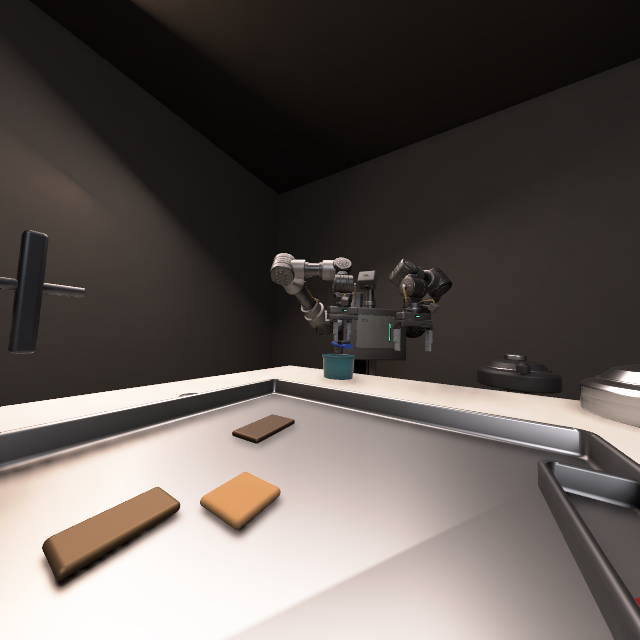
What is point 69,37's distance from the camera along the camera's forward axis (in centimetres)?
127.1

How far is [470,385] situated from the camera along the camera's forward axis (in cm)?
160.4

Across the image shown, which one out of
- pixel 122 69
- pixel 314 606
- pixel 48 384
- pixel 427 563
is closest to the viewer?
pixel 314 606

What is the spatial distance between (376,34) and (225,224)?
156.3 cm

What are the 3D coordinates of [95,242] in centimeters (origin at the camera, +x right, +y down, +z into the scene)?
(-129.1, -44.6, 135.5)

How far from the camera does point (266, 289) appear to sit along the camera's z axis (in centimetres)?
251.5

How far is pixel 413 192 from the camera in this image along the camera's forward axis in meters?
1.90

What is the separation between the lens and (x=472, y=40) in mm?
1252

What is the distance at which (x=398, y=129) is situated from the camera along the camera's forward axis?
180.1cm

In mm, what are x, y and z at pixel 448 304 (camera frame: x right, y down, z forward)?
(932, -112, 1709)

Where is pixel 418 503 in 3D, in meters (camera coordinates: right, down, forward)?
(0.088, 0.164, 0.211)

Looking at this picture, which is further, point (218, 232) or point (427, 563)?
point (218, 232)

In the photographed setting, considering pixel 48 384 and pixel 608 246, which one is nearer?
pixel 48 384

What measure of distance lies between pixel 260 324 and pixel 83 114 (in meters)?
1.78

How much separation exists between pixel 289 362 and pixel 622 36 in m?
2.94

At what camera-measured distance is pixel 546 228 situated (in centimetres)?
145.8

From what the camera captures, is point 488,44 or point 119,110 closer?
point 488,44

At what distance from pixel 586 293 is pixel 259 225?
2546mm

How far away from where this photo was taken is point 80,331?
130.0 cm

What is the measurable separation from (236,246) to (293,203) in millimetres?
851

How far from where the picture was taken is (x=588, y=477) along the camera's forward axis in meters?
0.23

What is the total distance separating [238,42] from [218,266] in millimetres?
1361

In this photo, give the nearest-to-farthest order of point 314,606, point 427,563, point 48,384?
point 314,606
point 427,563
point 48,384
